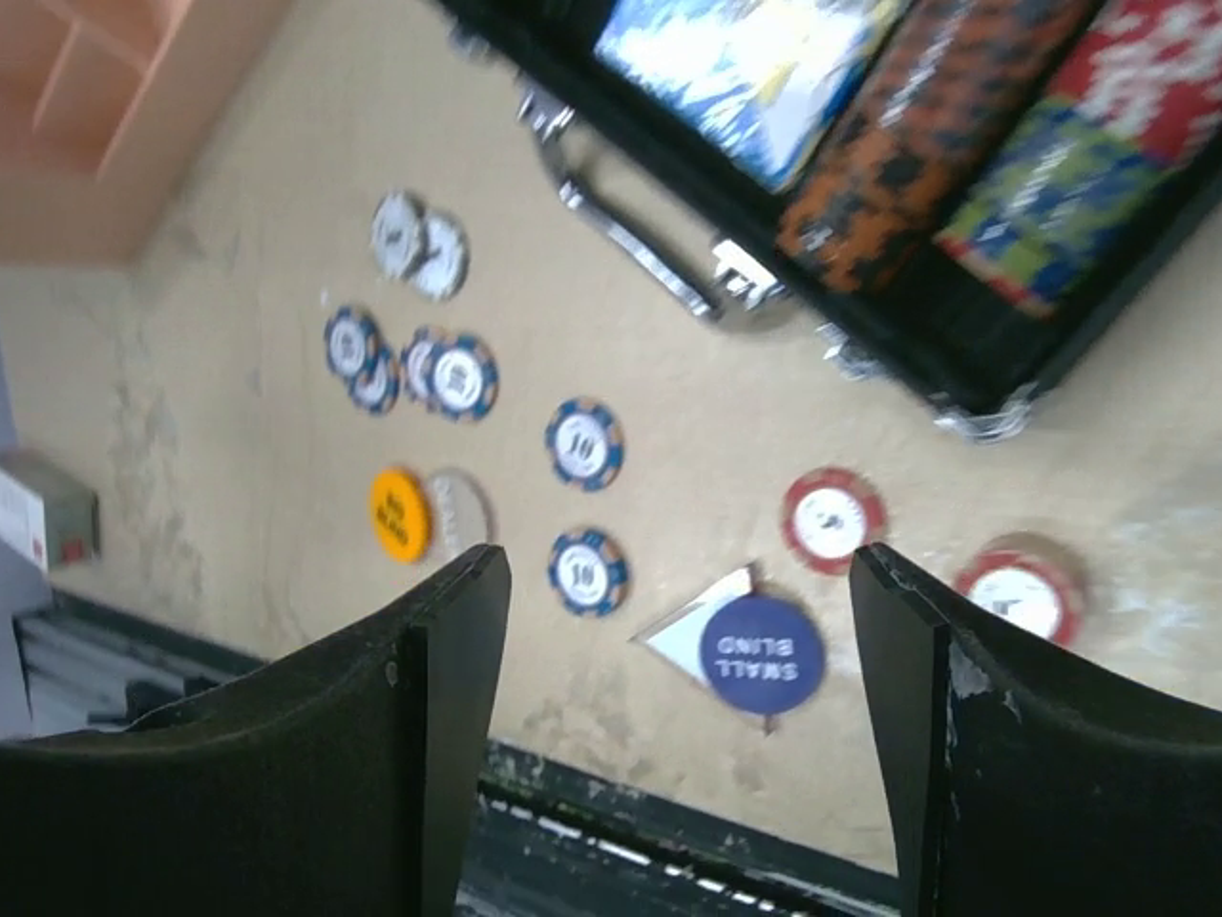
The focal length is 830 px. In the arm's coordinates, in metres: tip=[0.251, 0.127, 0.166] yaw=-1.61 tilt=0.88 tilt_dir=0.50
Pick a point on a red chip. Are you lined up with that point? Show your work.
Red chip: at (831, 501)
Going straight down, the gripper lands at: (927, 446)
Gap right in the image ≈ -0.034 m
Gap up in the image ≈ -0.022 m
Image right, in the arm's axes = (cos(yaw), sin(yaw)) = (cos(-1.61), sin(-1.61)) = (-0.039, -0.999)
Image up, in the arm's axes = (-sin(yaw), cos(yaw)) = (0.999, -0.039)
Move = gap right × image right + gap up × image up = -0.034 × (-0.039, -0.999) + (-0.022) × (0.999, -0.039) = (-0.021, 0.035) m
New position = tip + move = (0.251, 0.127) + (-0.021, 0.035) = (0.230, 0.162) m
Length of the move = √((-0.021)² + 0.035²) = 0.041 m
Lined up (within 0.02 m)? 0.041 ≥ 0.02, so no
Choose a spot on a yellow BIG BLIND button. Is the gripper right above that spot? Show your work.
Yellow BIG BLIND button: at (400, 511)
Going straight down, the gripper lands at: (927, 446)
Gap right in the image ≈ -0.262 m
Gap up in the image ≈ -0.051 m
Image right, in the arm's axes = (cos(yaw), sin(yaw)) = (cos(-1.61), sin(-1.61)) = (-0.039, -0.999)
Image up, in the arm's axes = (-sin(yaw), cos(yaw)) = (0.999, -0.039)
Move = gap right × image right + gap up × image up = -0.262 × (-0.039, -0.999) + (-0.051) × (0.999, -0.039) = (-0.041, 0.264) m
New position = tip + move = (0.251, 0.127) + (-0.041, 0.264) = (0.210, 0.391) m
Length of the move = √((-0.041)² + 0.264²) = 0.267 m
Lined up (within 0.02 m)? 0.267 ≥ 0.02, so no
